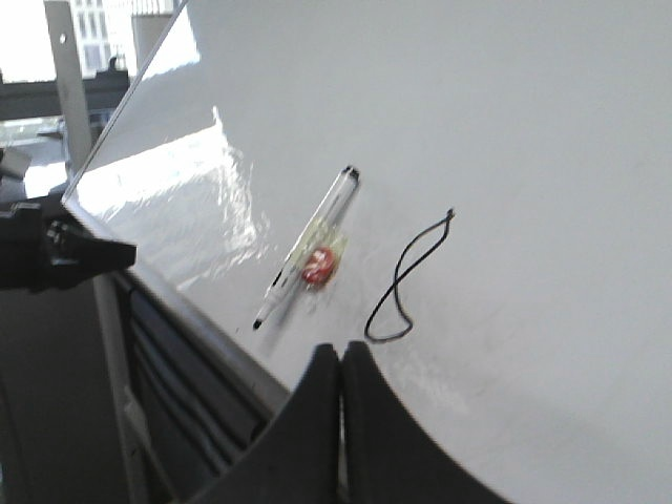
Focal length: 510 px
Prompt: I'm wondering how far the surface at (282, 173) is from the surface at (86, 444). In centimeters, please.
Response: 95.9

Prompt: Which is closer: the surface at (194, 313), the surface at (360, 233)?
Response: surface at (360, 233)

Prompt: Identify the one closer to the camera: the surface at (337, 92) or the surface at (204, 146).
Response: surface at (337, 92)

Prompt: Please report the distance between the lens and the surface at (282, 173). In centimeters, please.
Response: 47.6

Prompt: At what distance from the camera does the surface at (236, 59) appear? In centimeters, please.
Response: 62.8

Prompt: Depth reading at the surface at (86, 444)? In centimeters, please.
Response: 112.4

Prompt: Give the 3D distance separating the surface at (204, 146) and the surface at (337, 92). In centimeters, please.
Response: 20.9

